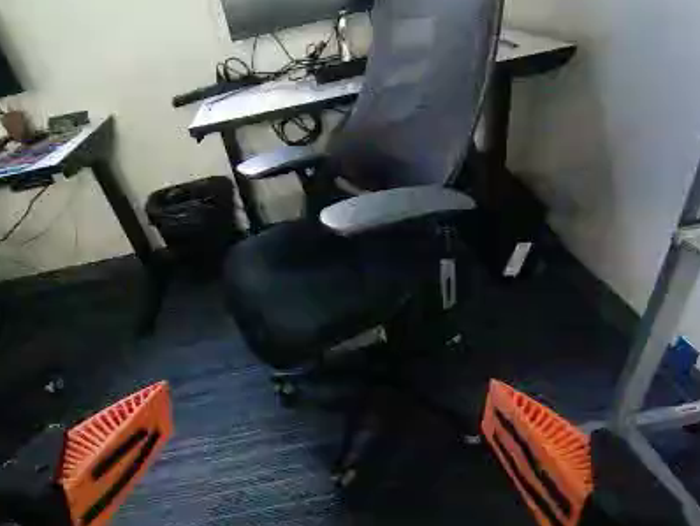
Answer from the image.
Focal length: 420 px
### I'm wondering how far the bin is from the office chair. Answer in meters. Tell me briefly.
approx 1.21 m

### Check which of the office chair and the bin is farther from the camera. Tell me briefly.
The bin sits farther back.

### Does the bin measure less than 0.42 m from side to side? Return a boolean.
true

